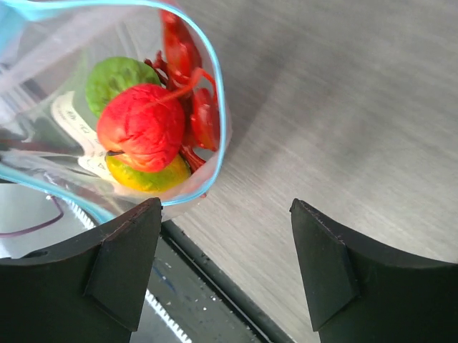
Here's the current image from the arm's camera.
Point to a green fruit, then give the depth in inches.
118,78, 9.2 in
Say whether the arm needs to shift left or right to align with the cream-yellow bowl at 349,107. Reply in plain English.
This photo doesn't show any cream-yellow bowl.
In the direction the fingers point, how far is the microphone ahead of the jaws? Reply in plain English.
There isn't a microphone in this view.
